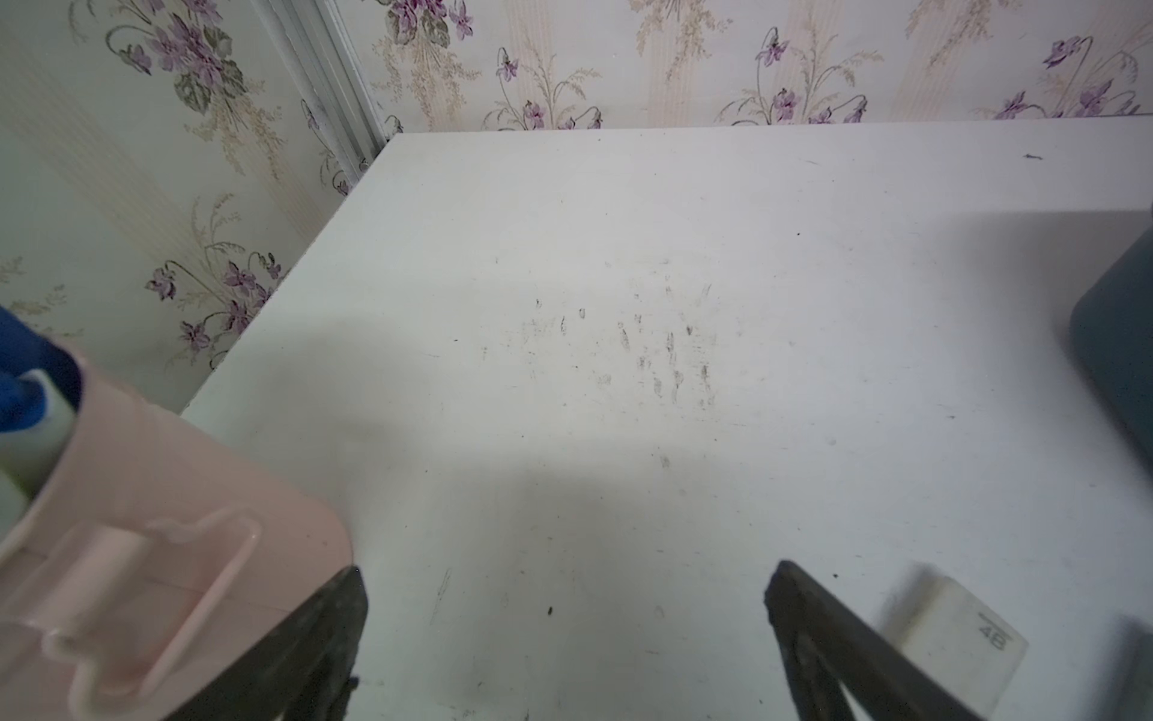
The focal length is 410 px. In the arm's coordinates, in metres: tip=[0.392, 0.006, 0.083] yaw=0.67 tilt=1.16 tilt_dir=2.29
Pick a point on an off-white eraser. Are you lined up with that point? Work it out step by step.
Off-white eraser: pixel (958, 641)
Going straight down, the gripper lands at: (595, 632)
Error right in the picture ≈ 0.126 m
Error up in the picture ≈ -0.005 m
Picture right, in the arm's axes = (cos(yaw), sin(yaw)) = (cos(0.67), sin(0.67)) = (0.784, 0.621)
Picture up, in the arm's axes = (-sin(yaw), cos(yaw)) = (-0.621, 0.784)
Move = error right · picture right + error up · picture up = 0.126 · (0.784, 0.621) + (-0.005) · (-0.621, 0.784) = (0.102, 0.074) m
Target = tip + move = (0.392, 0.006) + (0.102, 0.074) = (0.494, 0.080) m
Length of the move = √(0.102² + 0.074²) = 0.126 m
Lined up (within 0.02 m)? 0.126 ≥ 0.02, so no
